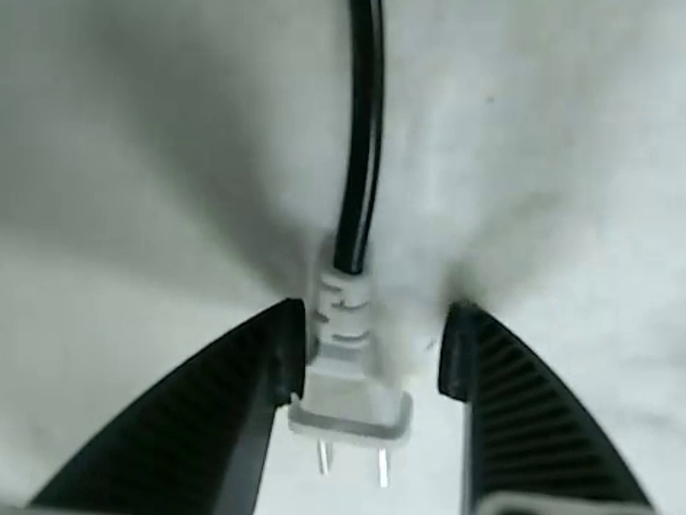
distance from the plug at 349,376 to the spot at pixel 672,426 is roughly 6.3 cm
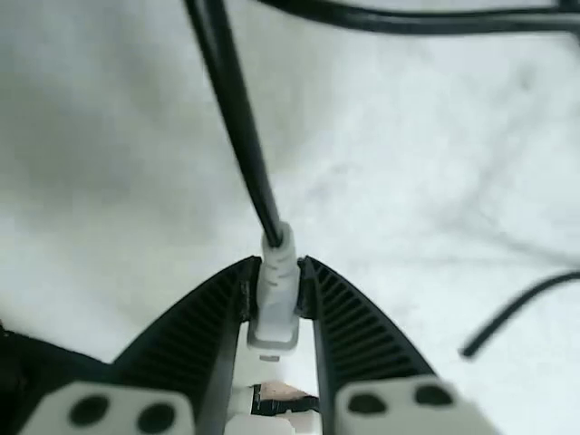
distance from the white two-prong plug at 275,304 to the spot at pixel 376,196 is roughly 5.1 cm
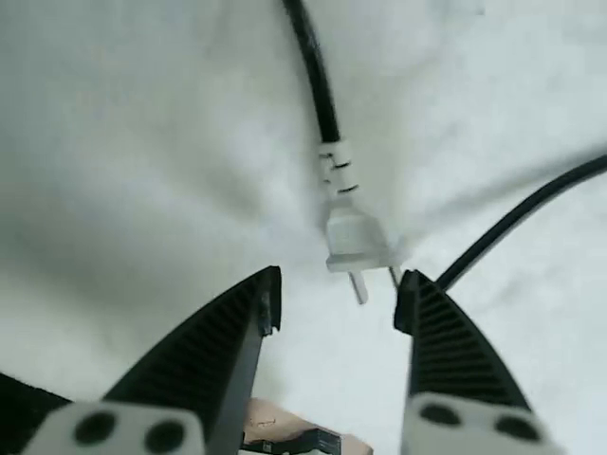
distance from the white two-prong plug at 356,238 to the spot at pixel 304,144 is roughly 3.5 cm
